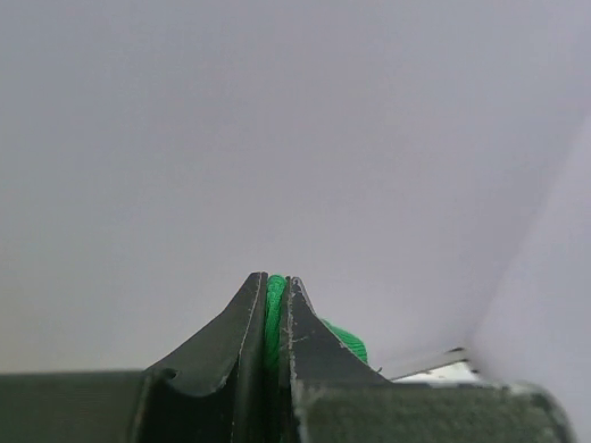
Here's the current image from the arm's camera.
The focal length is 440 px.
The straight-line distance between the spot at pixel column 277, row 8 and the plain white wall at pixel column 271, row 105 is nine centimetres.
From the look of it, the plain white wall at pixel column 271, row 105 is forty-six centimetres from the camera.
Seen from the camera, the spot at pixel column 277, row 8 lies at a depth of forty-one centimetres.
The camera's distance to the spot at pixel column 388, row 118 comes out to fifty-three centimetres.
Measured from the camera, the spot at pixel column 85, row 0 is thirty-four centimetres away.
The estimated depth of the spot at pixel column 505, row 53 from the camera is fifty-five centimetres.
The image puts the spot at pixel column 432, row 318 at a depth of eighty-three centimetres.
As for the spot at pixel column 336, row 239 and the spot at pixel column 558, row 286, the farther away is the spot at pixel column 558, row 286.
